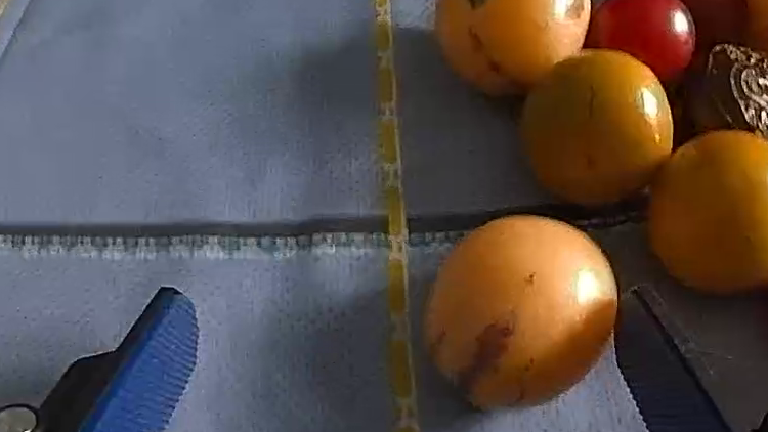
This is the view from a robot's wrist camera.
(1) Let me know the depth of the round orange-yellow fruit at [520, 305]. [mm] No need to be exact. Digits only.
Solution: 107
(2) Does the round orange-yellow fruit at [520, 305] surpass 20 millimetres in width? (yes/no)
Solution: Yes.
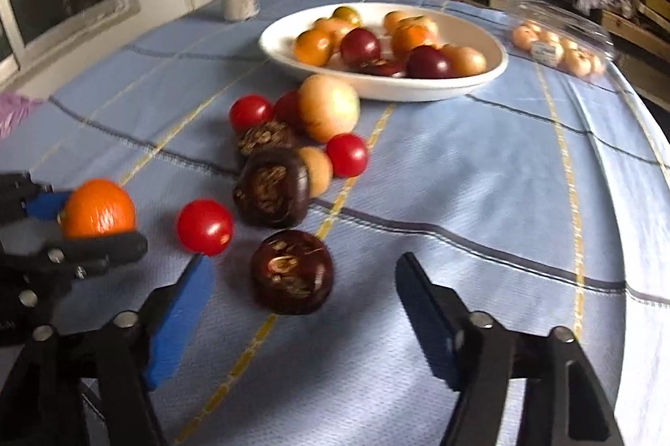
(3) Let me know the depth of the pale round fruit at [328, 101]. [mm] No need to be exact. Digits only.
Solution: 192
(4) Does the dark brown wrinkled fruit at [291, 264] surpass 20 millimetres in width? (yes/no)
Solution: Yes.
